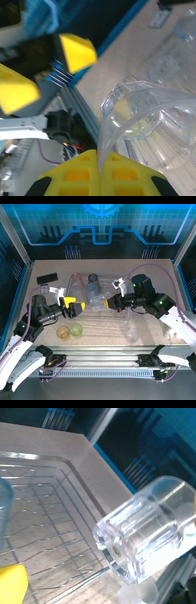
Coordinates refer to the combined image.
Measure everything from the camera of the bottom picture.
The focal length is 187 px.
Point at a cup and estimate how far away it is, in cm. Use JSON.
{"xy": [149, 527], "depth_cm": 15.7}
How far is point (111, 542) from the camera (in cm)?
16.1
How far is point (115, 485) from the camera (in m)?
0.790
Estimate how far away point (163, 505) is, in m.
0.165
